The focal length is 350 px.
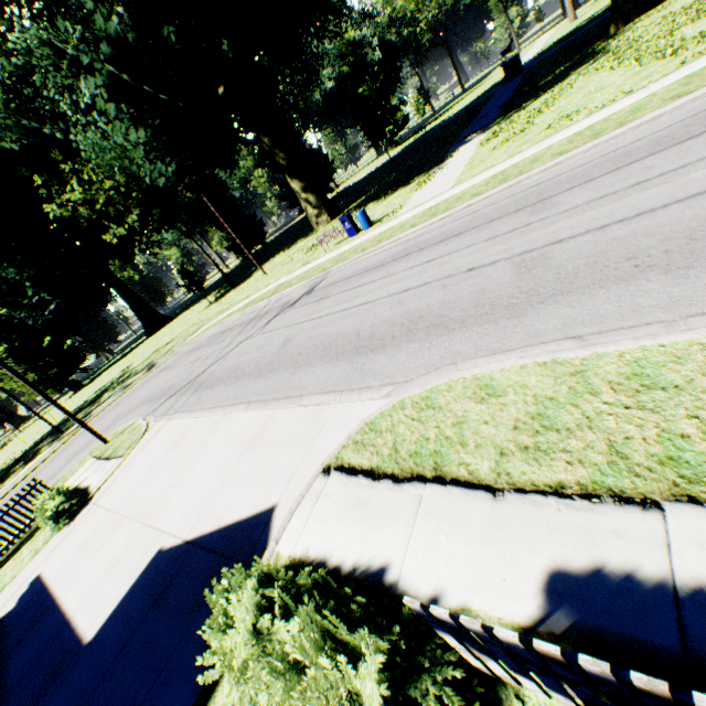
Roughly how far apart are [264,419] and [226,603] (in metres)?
4.77

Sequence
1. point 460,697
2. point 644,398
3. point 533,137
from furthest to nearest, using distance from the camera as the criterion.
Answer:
point 533,137, point 644,398, point 460,697

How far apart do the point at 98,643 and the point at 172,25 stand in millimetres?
24150

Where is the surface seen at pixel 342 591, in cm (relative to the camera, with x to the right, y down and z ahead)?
(-10, 236, 349)

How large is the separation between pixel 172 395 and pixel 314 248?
1471 centimetres

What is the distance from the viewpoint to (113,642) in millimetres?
5551

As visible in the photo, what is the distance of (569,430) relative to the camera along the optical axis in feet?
12.5

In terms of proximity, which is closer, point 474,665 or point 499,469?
point 474,665

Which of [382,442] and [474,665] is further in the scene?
[382,442]

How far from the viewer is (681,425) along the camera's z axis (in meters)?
3.24

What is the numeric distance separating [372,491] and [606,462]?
106 inches

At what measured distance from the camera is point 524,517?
11.2 feet

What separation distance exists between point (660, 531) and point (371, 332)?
6707 millimetres

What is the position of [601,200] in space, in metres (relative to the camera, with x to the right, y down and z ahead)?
(5.22, -3.20, 7.40)

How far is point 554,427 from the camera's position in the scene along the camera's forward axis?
3943 mm

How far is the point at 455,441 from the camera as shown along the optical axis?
459 cm

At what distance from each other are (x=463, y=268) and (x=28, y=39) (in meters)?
25.3

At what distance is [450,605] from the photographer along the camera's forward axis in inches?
126

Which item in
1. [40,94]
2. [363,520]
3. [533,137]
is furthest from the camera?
[40,94]

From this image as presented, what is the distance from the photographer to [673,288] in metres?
4.62

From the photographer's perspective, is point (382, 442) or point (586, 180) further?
point (586, 180)

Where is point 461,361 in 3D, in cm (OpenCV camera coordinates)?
(183, 14, 595)

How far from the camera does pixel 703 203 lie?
5.53m
